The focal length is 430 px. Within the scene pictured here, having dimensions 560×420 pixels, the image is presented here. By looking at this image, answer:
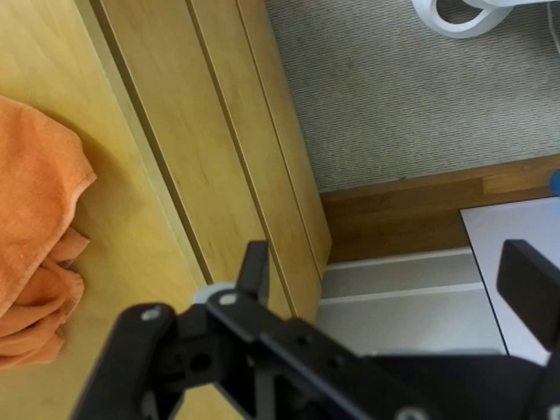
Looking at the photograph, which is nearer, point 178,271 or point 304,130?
point 178,271

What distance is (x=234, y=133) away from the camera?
2.313 ft

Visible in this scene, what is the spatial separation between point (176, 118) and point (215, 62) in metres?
0.197

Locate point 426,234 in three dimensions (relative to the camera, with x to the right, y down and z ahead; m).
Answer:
(0.432, 0.073, 1.245)

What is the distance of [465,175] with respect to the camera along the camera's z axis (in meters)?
1.148

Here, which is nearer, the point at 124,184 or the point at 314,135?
the point at 124,184

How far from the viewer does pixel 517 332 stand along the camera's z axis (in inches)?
30.85

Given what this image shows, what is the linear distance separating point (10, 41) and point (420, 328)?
0.910 metres

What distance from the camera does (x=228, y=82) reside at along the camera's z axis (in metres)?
0.726

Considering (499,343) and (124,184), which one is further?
(499,343)

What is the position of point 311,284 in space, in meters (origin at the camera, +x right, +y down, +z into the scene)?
(0.073, 0.170, 0.969)

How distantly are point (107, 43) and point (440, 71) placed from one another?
0.864 m

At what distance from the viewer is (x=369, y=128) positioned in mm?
1151

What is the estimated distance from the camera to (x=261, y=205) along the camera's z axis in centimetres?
75.8

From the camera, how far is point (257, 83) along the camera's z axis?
877 millimetres

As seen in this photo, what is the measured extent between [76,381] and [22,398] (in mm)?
120

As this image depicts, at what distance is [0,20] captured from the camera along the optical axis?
426 millimetres

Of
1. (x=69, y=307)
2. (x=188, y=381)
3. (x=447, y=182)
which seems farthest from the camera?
(x=447, y=182)

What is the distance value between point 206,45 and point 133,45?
213 millimetres

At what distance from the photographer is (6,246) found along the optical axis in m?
0.438

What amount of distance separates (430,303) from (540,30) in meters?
0.690

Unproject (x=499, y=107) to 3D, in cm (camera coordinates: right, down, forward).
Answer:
(55.4, -25.9, 105.9)

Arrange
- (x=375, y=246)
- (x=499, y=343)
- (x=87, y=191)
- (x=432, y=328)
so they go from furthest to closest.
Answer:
(x=375, y=246) > (x=432, y=328) > (x=499, y=343) > (x=87, y=191)
